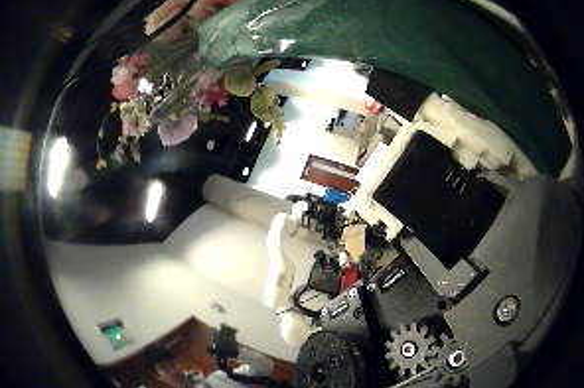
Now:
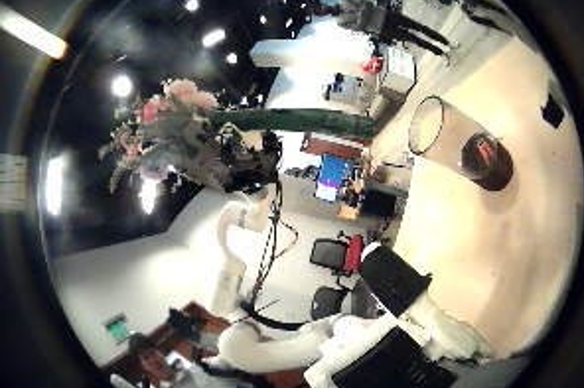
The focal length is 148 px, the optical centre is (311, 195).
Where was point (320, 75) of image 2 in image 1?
[325, 110]
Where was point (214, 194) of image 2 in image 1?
[215, 211]
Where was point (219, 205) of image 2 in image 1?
[221, 223]
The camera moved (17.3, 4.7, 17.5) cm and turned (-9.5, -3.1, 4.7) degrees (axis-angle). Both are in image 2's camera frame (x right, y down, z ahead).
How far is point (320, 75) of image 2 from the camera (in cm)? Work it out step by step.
Same point in image 1: (325, 110)
Lens distortion: too large to triangulate
Depth ≈ 397.6 cm
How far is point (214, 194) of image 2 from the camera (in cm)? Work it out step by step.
Same point in image 1: (215, 211)
Lens distortion: too large to triangulate
Depth ≈ 270.2 cm
